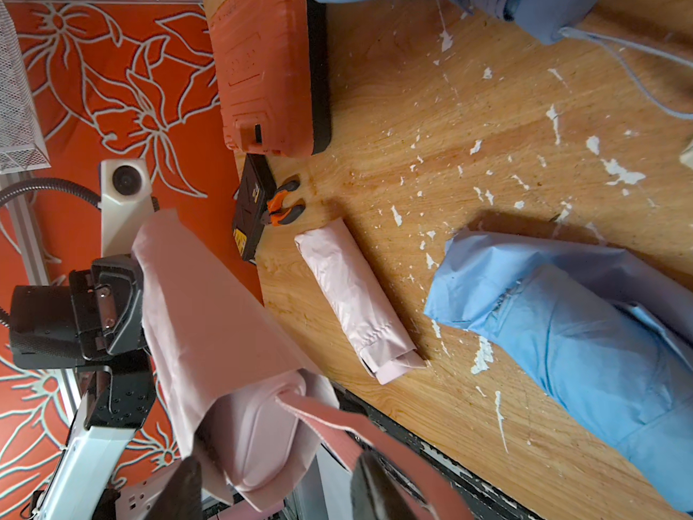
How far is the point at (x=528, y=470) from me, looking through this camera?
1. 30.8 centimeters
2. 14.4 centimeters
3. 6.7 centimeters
1
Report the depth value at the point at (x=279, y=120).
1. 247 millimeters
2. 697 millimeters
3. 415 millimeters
3
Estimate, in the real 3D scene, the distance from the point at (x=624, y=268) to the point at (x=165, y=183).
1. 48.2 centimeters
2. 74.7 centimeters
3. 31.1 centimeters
2
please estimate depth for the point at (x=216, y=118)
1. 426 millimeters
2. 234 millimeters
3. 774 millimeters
3
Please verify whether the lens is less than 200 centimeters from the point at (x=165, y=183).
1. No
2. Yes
2
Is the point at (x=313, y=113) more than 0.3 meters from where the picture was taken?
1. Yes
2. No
1
